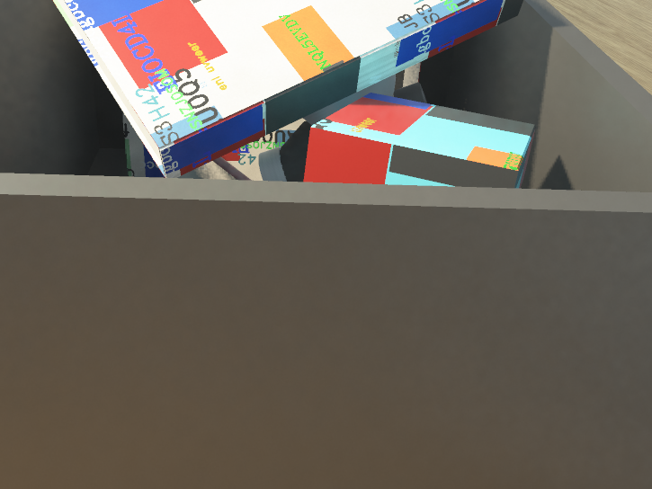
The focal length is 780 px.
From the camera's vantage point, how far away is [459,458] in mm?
278

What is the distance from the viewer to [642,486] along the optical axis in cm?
29.0

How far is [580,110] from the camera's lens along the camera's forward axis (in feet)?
1.16

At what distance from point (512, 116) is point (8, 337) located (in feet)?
1.02

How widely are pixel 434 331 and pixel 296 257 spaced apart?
5.2 cm

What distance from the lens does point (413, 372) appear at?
25.5 centimetres

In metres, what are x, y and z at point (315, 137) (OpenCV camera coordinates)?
(-0.004, -0.042, 0.307)

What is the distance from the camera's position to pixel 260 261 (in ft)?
0.75

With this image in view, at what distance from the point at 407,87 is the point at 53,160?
22.8 cm

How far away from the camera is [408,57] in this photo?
0.37 metres

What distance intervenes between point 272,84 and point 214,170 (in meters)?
0.23

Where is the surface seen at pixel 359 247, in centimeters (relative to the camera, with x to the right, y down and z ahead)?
(1.0, 0.1, 22.8)

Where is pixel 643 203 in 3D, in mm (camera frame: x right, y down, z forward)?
(94, -12, 232)

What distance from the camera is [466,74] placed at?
21.96 inches

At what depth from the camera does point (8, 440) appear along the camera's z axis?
0.26 metres

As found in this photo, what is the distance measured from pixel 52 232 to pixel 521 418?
0.542 feet

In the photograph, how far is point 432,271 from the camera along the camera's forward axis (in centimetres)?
23.4
